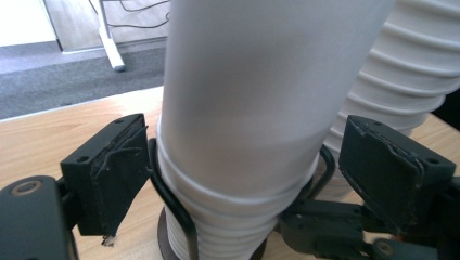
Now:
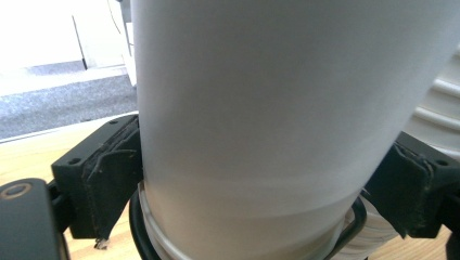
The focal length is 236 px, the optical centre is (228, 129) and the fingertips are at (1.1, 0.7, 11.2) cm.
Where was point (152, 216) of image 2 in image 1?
[171, 159]
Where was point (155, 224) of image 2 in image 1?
[174, 165]
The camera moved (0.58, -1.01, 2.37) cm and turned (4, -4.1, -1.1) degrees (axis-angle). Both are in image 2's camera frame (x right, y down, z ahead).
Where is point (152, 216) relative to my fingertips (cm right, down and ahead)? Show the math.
Same point in image 1: (171, 159)
Lens distortion: small
With the camera's turn undone = (171, 159) rotated by (-4, 4.1, 1.1) degrees = (187, 174)
Disparity in y = 174 - 216 = -42 px
Pixels from centre = 174 - 129 = 45 px
Depth = (focal length × move down - pixels from centre × move ahead) / disparity = (236 × (-1.01) - 45 × 2.37) / (-42) = (-238.36 - 106.65) / (-42) = -345.01 / (-42) = 8.2 cm
Right of the camera = (x - centre x) × depth / focal length = (152 - 228) × 8.2 / 236 = -2.6 cm
Down from the camera = (y - centre y) × depth / focal length = (216 - 129) × 8.2 / 236 = 3.0 cm
Offset = (right, down, depth) - fingertips = (-2.6, 3.0, 8.2) - (1.1, 0.7, 11.2) = (-3.7, 2.3, -3.0) cm
Is that point where the fingertips would close? maybe
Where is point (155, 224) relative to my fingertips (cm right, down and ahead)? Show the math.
Same point in image 1: (174, 165)
Lens distortion: small
With the camera's turn undone = (174, 165) rotated by (-4, 4.1, 1.1) degrees = (190, 181)
Disparity in y = 181 - 224 = -43 px
Pixels from centre = 181 - 129 = 52 px
Depth = (focal length × move down - pixels from centre × move ahead) / disparity = (236 × (-1.01) - 52 × 2.37) / (-43) = (-238.36 - 123.24) / (-43) = -361.6 / (-43) = 8.4 cm
Right of the camera = (x - centre x) × depth / focal length = (155 - 228) × 8.4 / 236 = -2.6 cm
Down from the camera = (y - centre y) × depth / focal length = (224 - 129) × 8.4 / 236 = 3.4 cm
Offset = (right, down, depth) - fingertips = (-2.6, 3.4, 8.4) - (1.1, 0.7, 11.2) = (-3.7, 2.7, -2.8) cm
Is that point where the fingertips would close? maybe
